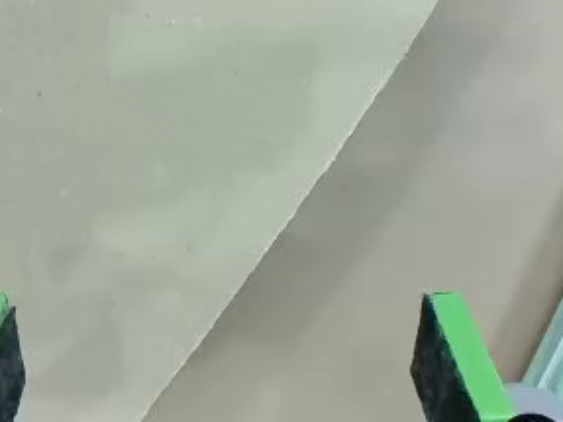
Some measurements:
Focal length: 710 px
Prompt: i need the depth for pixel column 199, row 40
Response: Pixel column 199, row 40 sits about 17.8 cm away.

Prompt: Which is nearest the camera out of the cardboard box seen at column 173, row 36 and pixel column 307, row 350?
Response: The cardboard box seen at column 173, row 36 is closest.

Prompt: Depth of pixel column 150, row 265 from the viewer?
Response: Its depth is about 19.7 cm.

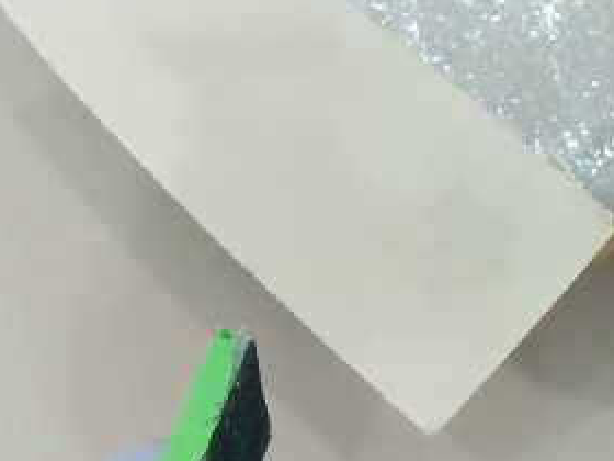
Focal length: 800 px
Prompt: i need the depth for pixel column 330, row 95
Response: Pixel column 330, row 95 sits about 34.2 cm away.

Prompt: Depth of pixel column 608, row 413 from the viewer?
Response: Its depth is about 38.3 cm.

